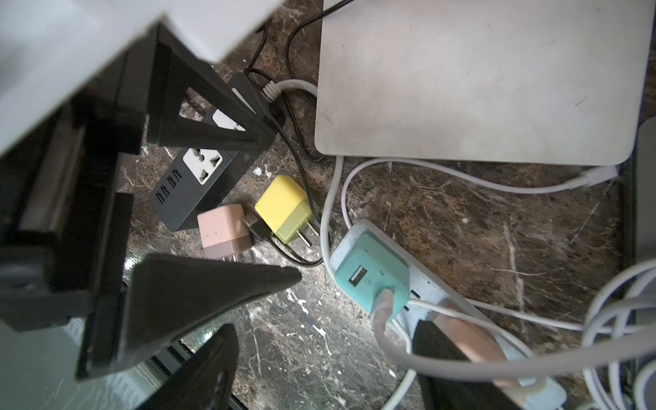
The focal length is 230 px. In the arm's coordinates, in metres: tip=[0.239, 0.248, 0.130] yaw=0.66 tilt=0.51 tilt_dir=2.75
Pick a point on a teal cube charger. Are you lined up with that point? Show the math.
Teal cube charger: at (372, 269)
Going straight down, the gripper lands at: (346, 295)
Gap right in the image ≈ 0.015 m
Gap up in the image ≈ 0.016 m
Image right, in the arm's axes = (cos(yaw), sin(yaw)) = (cos(0.66), sin(0.66)) = (0.790, 0.613)
Image up, in the arm's axes = (-sin(yaw), cos(yaw)) = (-0.613, 0.790)
Move = gap right × image right + gap up × image up = 0.015 × (0.790, 0.613) + 0.016 × (-0.613, 0.790) = (0.002, 0.022) m
Goal = tip + move = (0.239, 0.248) + (0.002, 0.022) = (0.241, 0.270) m
Length of the move = √(0.002² + 0.022²) = 0.022 m
Lined up (within 0.02 m)? 0.022 ≥ 0.02, so no
